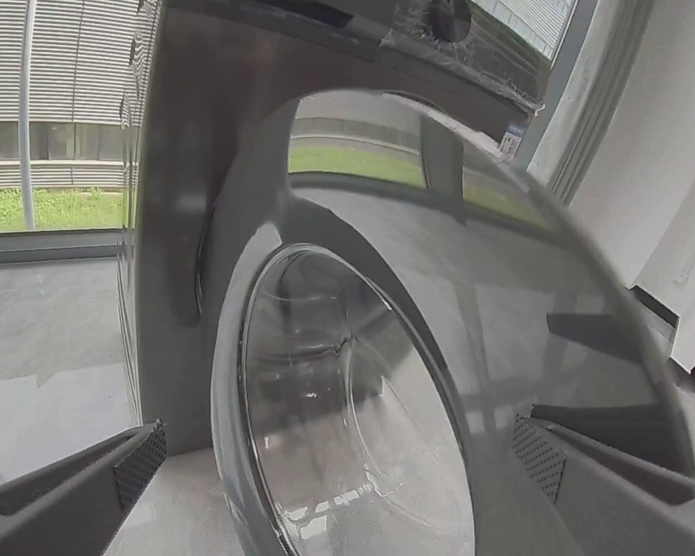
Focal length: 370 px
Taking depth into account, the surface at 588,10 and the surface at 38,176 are 264 centimetres apart.
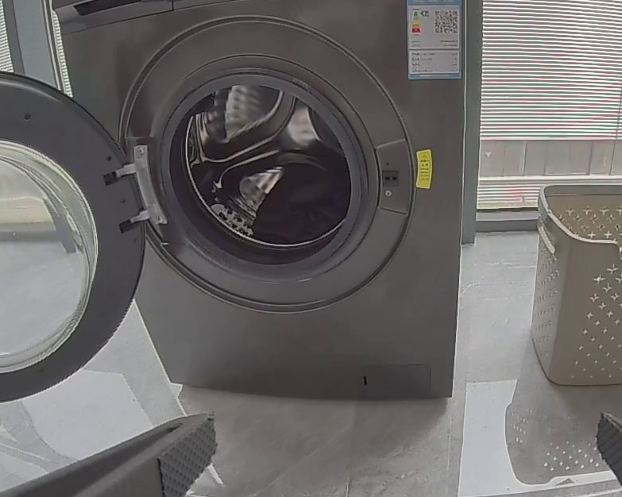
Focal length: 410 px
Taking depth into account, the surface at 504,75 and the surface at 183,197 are 104 centimetres apart.
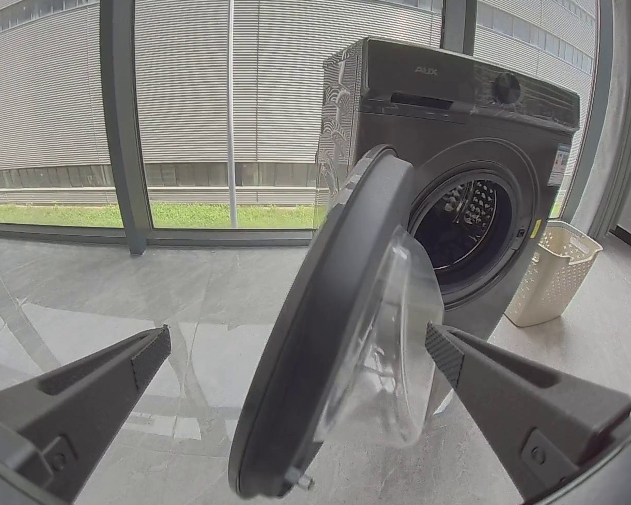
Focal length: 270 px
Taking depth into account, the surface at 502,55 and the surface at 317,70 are 103 centimetres apart.
